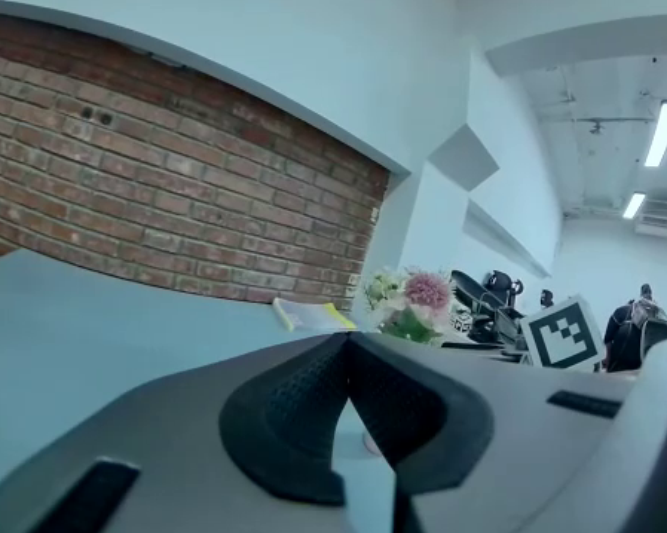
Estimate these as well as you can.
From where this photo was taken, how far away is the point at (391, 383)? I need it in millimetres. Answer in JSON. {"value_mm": 84}
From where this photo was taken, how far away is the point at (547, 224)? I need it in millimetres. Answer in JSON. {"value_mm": 2407}
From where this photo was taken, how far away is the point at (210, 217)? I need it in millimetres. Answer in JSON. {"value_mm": 645}
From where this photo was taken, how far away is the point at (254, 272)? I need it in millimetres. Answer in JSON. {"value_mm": 771}
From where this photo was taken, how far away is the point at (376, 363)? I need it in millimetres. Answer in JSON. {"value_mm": 93}
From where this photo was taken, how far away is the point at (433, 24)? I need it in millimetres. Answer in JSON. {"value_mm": 671}
